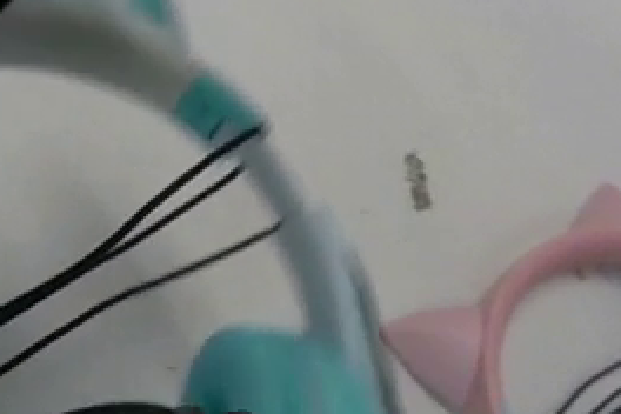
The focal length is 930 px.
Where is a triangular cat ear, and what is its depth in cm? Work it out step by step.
Location: (433, 342)
Edges: (414, 376), (478, 311)
Size in the image = √((478 − 414)² + (376 − 311)²) = 91 px
True size ≈ 4.3 cm
Depth = focal length × true size / size in the image = 930 × 4.3 / 91 = 43.9 cm
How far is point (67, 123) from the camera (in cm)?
41.2
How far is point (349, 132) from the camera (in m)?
0.459
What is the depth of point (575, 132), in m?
0.508
